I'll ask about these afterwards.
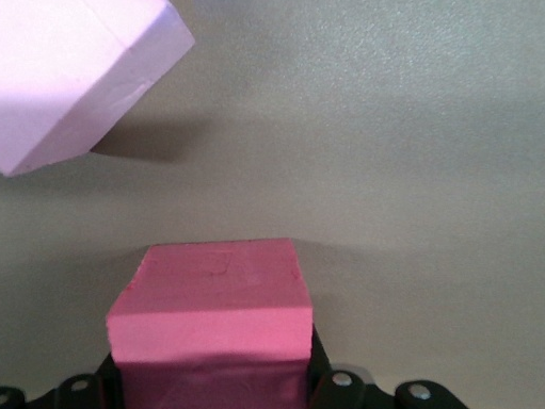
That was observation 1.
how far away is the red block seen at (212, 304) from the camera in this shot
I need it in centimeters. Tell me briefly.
Looks like 11.9 cm.
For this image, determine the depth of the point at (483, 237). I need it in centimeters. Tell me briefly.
It's roughly 18.1 cm from the lens.
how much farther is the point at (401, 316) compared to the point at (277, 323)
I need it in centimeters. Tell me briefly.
Looks like 7.1 cm.
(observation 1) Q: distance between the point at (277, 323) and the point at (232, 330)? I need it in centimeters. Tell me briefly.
Best guess: 1.3 cm.
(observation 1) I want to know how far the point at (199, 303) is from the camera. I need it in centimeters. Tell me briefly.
Maybe 12.0 cm.
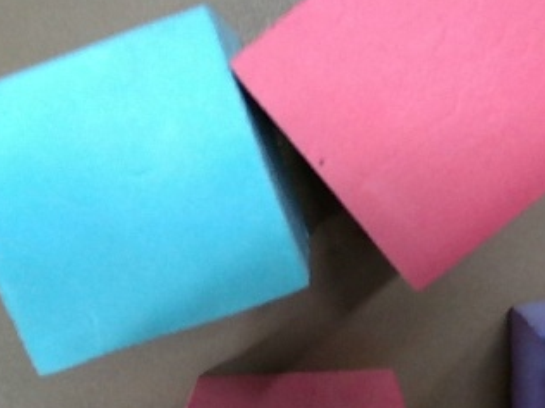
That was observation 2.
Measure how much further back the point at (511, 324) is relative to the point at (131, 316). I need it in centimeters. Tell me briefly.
The gap is 5.0 cm.
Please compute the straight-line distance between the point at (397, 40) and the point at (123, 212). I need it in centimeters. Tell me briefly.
I'd say 6.2 cm.
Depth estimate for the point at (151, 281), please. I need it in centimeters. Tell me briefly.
I'd estimate 13.6 cm.
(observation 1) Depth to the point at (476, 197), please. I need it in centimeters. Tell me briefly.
About 17.7 cm.
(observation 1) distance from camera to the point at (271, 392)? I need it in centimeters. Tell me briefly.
About 12.4 cm.
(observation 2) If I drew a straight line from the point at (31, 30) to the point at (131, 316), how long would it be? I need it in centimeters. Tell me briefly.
approx 9.2 cm
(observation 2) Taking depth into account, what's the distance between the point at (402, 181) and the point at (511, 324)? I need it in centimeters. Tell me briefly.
8.3 cm
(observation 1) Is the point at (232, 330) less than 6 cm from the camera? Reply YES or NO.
NO
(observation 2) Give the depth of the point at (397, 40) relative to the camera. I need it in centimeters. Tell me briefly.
About 12.4 cm from the camera.
